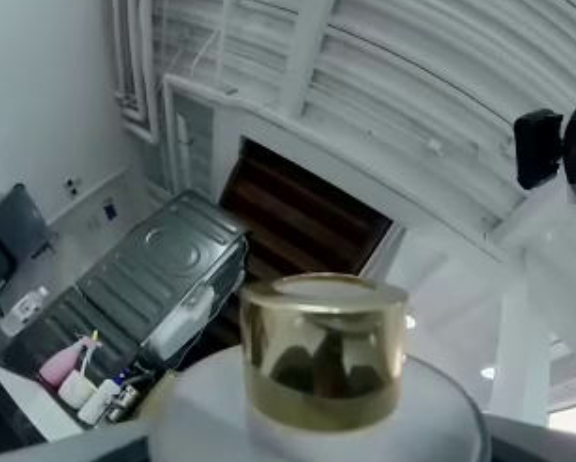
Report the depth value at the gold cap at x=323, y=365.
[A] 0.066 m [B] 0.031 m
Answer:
A
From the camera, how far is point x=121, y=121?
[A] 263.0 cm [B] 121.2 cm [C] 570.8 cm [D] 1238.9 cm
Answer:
A
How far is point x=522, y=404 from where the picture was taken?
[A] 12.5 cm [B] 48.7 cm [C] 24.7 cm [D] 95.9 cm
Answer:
D
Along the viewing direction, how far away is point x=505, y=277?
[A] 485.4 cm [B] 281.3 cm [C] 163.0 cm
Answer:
C
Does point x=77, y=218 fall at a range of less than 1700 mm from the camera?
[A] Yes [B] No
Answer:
B
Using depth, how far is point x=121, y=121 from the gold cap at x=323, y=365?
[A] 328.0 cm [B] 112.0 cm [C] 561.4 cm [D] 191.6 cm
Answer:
A
